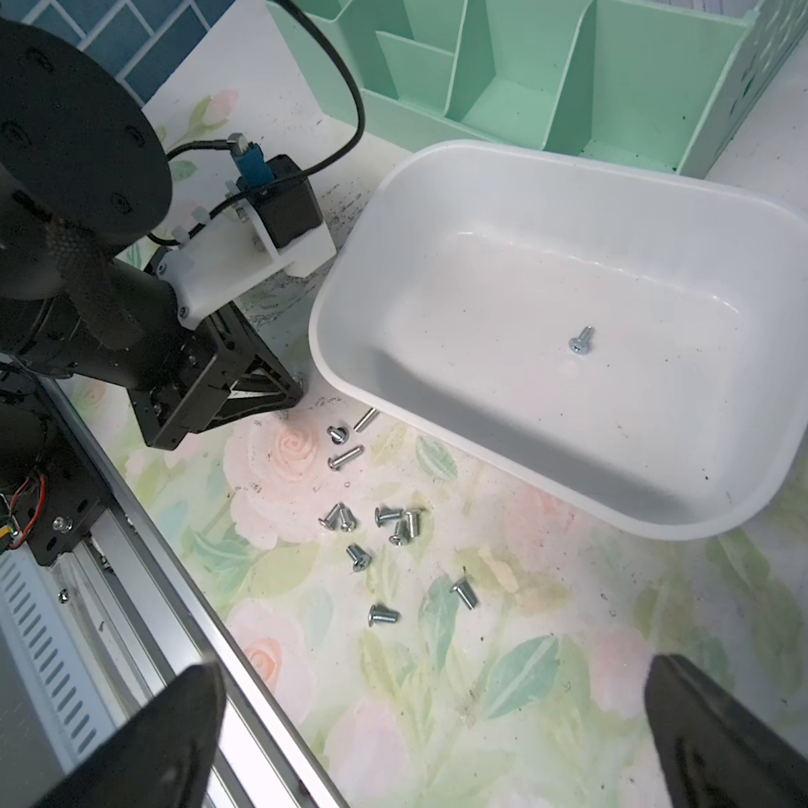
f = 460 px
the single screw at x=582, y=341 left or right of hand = right
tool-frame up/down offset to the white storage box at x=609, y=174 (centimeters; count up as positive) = 9
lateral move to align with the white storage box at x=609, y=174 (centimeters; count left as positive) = -10
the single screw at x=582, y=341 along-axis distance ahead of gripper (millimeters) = 209
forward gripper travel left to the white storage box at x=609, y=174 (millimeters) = 209
